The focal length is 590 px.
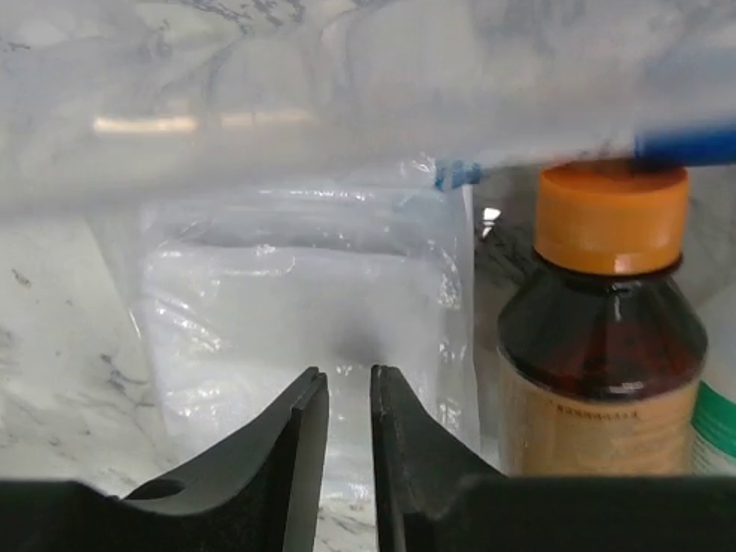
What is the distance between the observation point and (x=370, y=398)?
163 millimetres

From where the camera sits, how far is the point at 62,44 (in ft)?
0.456

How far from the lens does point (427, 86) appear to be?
0.443 feet

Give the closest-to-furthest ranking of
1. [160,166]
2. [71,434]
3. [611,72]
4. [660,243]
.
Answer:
[660,243], [611,72], [160,166], [71,434]

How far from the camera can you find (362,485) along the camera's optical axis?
0.194 m

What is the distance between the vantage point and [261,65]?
137mm

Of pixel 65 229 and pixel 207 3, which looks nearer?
pixel 207 3

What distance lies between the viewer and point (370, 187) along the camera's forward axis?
0.482ft

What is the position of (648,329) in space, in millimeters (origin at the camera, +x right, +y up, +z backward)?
(56, -11, -115)

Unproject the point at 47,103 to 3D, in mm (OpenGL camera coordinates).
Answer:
(-78, 42, -145)

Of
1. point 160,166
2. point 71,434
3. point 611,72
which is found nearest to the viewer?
point 611,72

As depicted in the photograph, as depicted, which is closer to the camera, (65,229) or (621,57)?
(621,57)

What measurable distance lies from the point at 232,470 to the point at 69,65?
0.110 m

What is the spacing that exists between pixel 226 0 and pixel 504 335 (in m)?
0.096

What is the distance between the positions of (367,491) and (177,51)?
14.4cm

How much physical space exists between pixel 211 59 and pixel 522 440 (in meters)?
0.113

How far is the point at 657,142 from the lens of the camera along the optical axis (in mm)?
106

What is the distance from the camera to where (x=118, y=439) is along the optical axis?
0.196 meters

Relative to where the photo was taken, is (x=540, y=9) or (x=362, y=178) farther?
(x=362, y=178)

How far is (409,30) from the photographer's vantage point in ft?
0.428

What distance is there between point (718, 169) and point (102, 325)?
6.73 inches

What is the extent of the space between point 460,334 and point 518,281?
22 millimetres

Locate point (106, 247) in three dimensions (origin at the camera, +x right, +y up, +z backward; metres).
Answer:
(-0.072, 0.008, -0.163)
